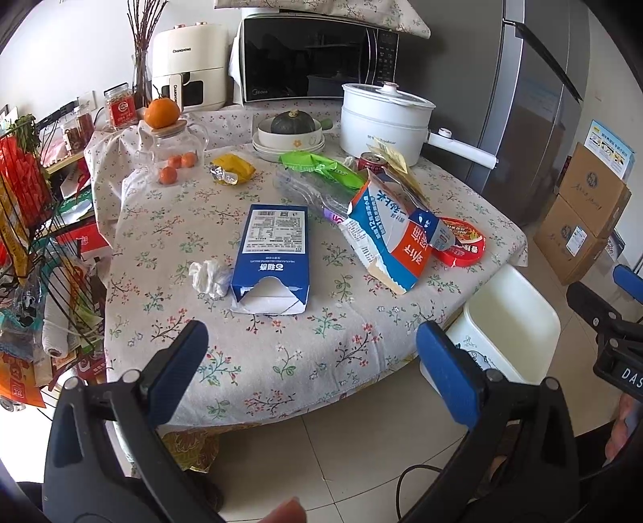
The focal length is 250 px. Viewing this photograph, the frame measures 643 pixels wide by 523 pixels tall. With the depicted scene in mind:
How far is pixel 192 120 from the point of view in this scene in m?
0.55

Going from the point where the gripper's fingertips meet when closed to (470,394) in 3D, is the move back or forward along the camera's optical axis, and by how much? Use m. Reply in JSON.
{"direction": "back", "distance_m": 0.073}

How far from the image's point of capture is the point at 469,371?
0.07 m

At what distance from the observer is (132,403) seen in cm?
4.9

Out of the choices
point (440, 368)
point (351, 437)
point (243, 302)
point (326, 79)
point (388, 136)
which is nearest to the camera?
point (440, 368)

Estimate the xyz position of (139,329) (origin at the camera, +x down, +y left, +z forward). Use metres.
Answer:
(0.091, 0.206, 0.235)

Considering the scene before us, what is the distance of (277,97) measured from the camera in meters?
0.56

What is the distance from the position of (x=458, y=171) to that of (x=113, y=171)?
1.07m

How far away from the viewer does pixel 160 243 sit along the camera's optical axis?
0.34 meters

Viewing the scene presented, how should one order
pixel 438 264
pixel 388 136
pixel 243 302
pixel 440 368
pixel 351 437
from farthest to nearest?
pixel 388 136 → pixel 351 437 → pixel 438 264 → pixel 243 302 → pixel 440 368

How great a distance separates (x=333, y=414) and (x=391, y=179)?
1.546ft

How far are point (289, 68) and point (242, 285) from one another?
569mm

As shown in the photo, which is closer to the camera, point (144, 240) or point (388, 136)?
point (144, 240)

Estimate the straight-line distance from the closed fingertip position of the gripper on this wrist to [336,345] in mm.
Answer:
133

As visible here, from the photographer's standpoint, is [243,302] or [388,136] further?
[388,136]

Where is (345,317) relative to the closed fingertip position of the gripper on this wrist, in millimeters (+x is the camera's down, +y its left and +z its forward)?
(37, -38, 139)

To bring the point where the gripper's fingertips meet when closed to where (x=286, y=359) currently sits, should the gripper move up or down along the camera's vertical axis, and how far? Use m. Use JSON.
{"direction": "down", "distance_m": 0.071}

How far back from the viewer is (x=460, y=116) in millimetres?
576

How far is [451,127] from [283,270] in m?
0.73

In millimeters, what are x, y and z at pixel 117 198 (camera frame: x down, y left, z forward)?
(-171, 602, 584)

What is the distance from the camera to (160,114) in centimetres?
37.6

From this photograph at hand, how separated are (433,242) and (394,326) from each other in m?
0.11

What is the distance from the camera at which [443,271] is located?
32.5 cm

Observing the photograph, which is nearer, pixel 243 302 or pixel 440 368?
pixel 440 368

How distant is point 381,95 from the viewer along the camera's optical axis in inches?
16.53

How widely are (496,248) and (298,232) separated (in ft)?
1.20

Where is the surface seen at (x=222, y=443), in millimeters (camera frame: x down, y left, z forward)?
(399, 185, 380)
